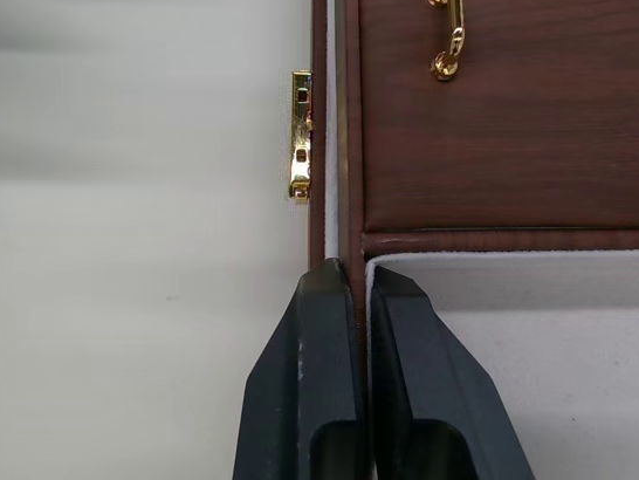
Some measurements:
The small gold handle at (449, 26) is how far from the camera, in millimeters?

96 mm

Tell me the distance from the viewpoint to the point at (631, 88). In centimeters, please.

9.8 cm

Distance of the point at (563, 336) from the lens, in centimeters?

10.3 cm

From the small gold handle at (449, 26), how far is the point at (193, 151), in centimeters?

11.1 cm

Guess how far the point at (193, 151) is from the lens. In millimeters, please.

176 mm

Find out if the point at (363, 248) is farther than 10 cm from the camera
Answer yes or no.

no

